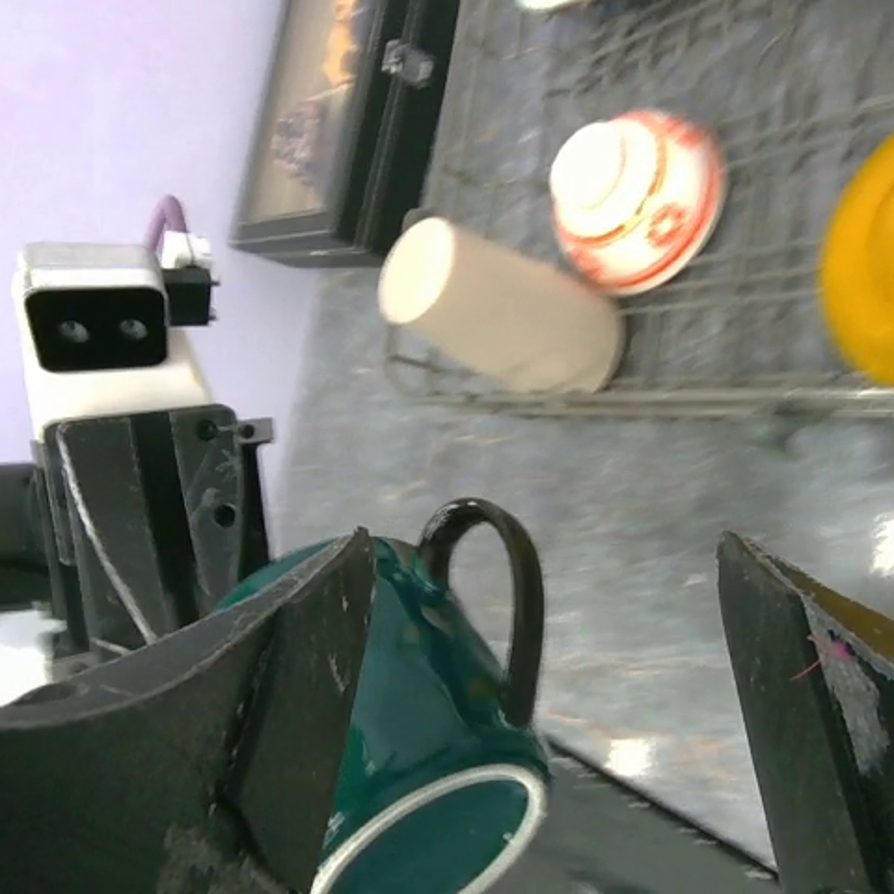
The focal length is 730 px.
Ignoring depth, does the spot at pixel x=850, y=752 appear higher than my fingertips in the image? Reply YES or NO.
NO
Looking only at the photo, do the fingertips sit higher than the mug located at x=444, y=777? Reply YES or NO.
YES
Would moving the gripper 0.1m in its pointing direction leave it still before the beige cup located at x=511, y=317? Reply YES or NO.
YES
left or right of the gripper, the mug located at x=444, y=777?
left
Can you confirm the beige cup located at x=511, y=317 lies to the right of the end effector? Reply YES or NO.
NO
